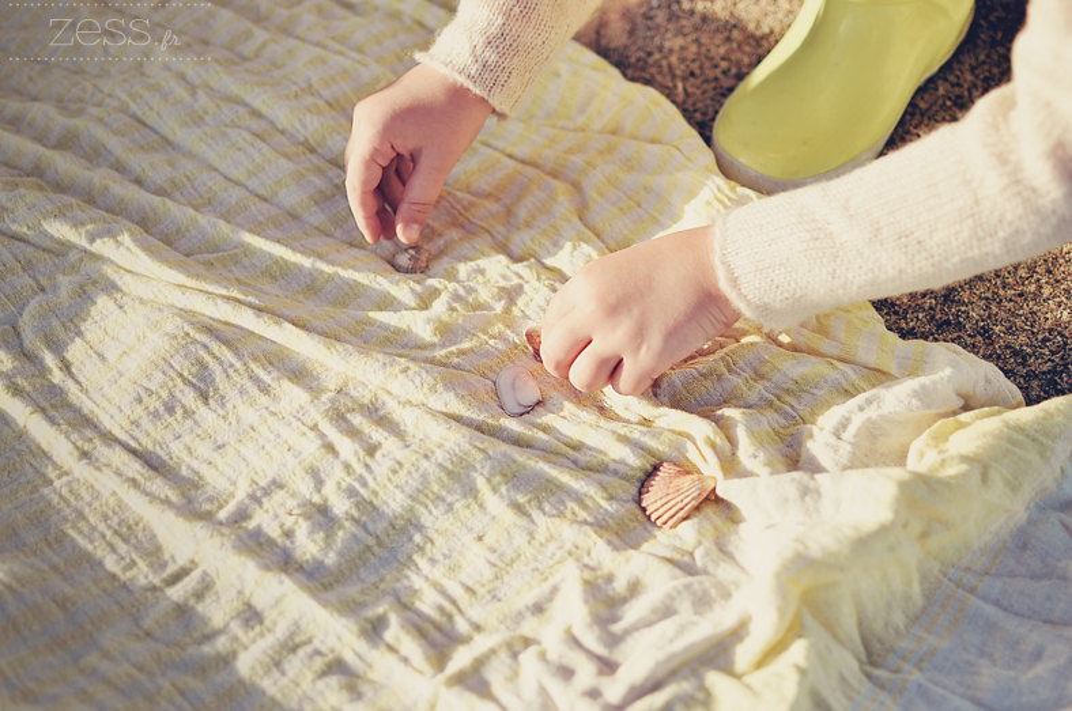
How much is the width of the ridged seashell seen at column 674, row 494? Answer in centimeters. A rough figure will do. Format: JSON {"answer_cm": 3}
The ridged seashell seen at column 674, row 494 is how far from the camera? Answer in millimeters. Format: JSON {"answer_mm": 353}
